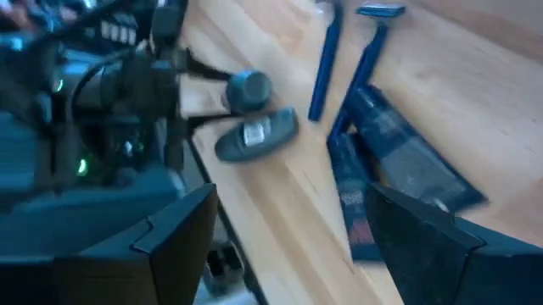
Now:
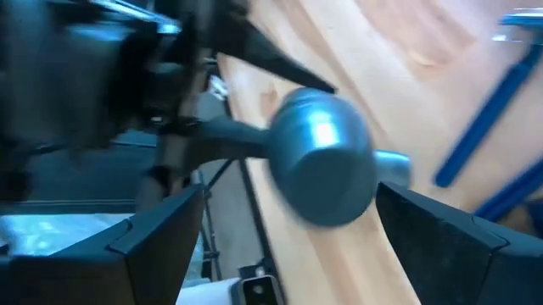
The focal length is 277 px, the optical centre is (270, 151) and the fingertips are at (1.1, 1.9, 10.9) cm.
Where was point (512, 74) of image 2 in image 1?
[328, 30]
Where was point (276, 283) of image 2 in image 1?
[236, 248]
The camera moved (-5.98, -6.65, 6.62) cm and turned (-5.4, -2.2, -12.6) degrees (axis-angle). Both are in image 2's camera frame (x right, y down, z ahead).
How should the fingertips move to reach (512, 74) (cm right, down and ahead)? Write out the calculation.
In image 1: (328, 30)
Lens distortion: small
Corrected for the turn = (328, 30) rotated by (5.4, 2.2, 12.6) degrees = (372, 14)
Shift in x = 372 - 512 = -140 px
Pixels from centre = 372 - 270 = 102 px
Depth = (focal length * move right - pixels from centre * move ahead) / shift = (277 * (-5.98) - 102 * 6.62) / (-140) = (-1656.46 - 675.24) / (-140) = -2331.7 / (-140) = 16.7 cm
Right of the camera: about 14.8 cm
Down from the camera: about -4.7 cm
Offset = (right, down, depth) - fingertips = (14.8, -4.7, 16.7) - (1.1, 1.9, 10.9) = (13.7, -6.6, 5.8) cm
Between the fingers? no
